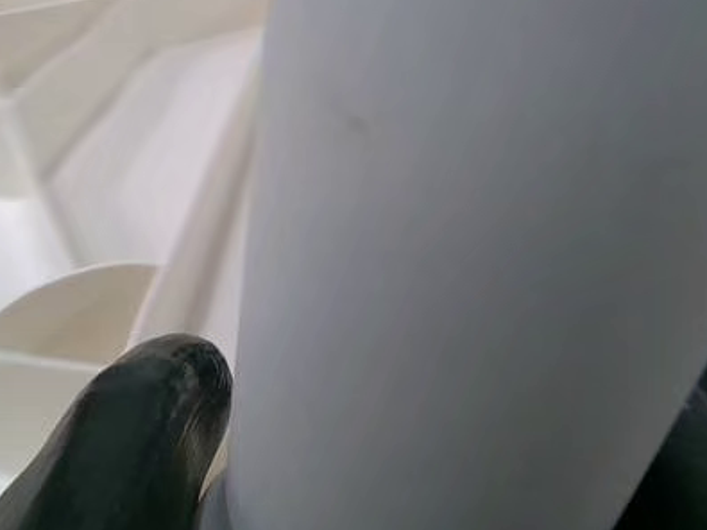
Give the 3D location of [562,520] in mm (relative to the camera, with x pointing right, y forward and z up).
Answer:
(16, 57, -20)

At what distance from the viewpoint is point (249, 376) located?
0.203 feet

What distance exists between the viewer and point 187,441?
0.214 feet

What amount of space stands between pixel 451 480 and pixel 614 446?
1.3 centimetres

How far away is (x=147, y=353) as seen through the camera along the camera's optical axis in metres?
0.07

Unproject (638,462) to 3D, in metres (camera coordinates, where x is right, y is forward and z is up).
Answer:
(0.022, 0.059, -0.016)

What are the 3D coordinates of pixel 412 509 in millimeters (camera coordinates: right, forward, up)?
(4, 54, -18)

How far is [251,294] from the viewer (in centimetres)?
6.1

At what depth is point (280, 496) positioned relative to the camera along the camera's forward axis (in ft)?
0.20

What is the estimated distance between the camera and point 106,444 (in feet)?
0.20

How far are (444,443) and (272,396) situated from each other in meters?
0.01

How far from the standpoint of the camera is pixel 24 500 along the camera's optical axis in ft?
0.19

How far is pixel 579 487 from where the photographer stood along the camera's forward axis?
56mm

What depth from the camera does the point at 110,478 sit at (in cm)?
5.8
